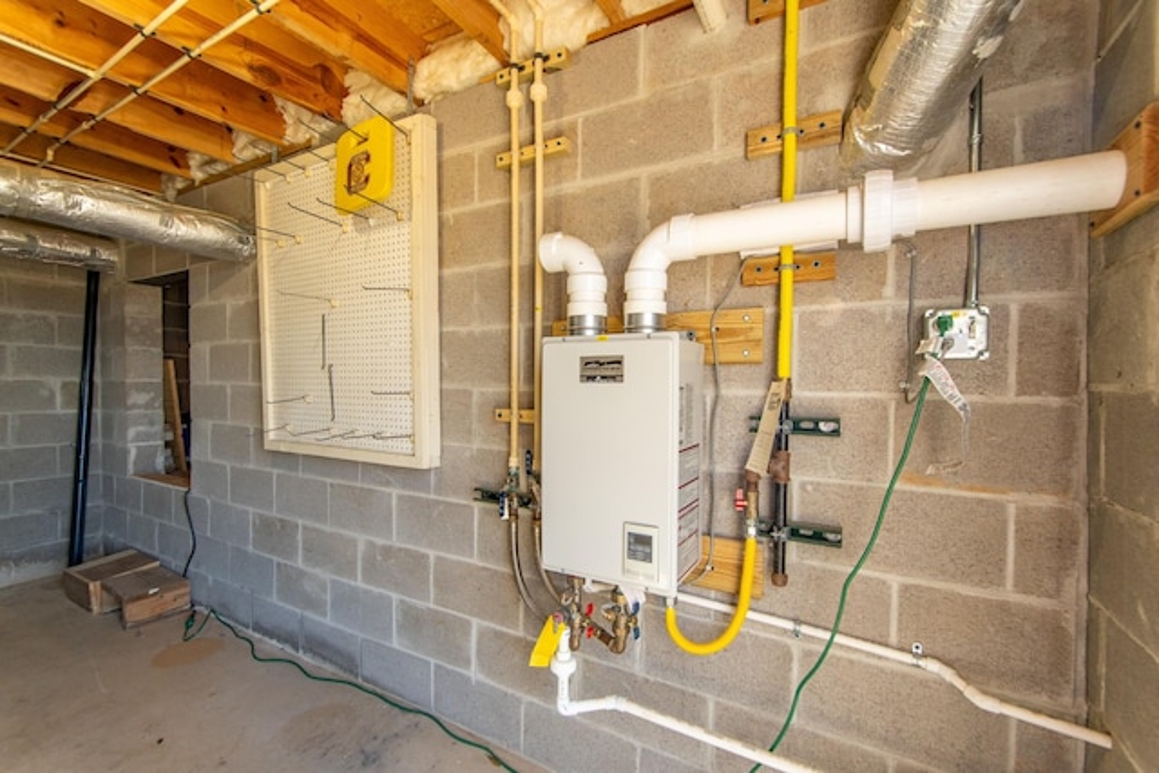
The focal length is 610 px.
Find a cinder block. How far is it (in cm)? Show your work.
Position in the image: (995, 639)
Edge pixels: (899, 607), (1072, 667)
Size in the image = sqrt((1072 - 899)^2 + (667 - 607)^2) = 183 px
Physical size: about 38.1 cm
Distance = focal length * physical size / size in the image = 610 * 38.1 / 183 = 127.0 cm
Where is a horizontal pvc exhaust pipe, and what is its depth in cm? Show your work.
Position in the image: (871, 216)
Edge pixels: (629, 267), (1125, 169)
Size in the image = sqrt((1125 - 629)^2 + (267 - 169)^2) = 506 px
Physical size: about 97.1 cm
Distance = focal length * physical size / size in the image = 610 * 97.1 / 506 = 117.1 cm
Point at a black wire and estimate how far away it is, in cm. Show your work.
Position in the image: (191, 534)
Edge pixels: (187, 489), (187, 576)
Size in the image = 576 - 489 = 87 px
Physical size: about 38.8 cm
Distance = focal length * physical size / size in the image = 610 * 38.8 / 87 = 272.0 cm
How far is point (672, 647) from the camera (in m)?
1.580
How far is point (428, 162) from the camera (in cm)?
186.4
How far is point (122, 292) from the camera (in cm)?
308.4
